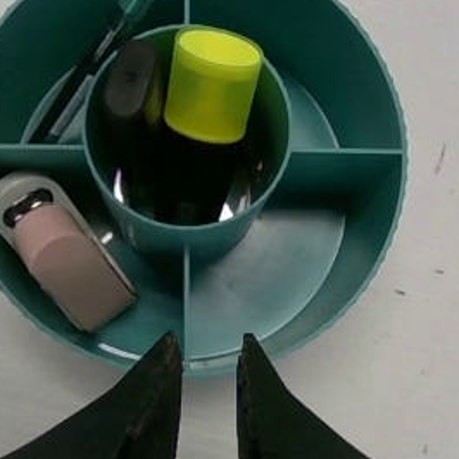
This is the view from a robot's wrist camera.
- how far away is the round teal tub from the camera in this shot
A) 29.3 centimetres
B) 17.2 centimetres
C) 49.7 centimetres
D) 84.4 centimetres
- A) 29.3 centimetres
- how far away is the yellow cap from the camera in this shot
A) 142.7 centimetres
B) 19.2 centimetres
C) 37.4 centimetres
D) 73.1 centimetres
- B) 19.2 centimetres
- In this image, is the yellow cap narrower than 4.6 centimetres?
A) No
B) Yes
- B) Yes
